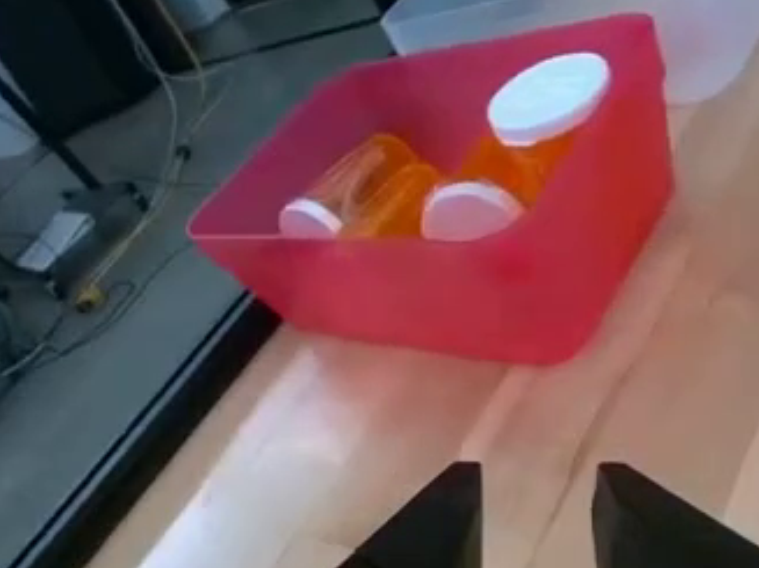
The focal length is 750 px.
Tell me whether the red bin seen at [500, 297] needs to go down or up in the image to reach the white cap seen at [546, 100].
up
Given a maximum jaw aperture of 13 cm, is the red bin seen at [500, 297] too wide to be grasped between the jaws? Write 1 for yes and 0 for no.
1
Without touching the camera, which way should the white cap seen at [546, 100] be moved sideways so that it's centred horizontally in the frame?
left
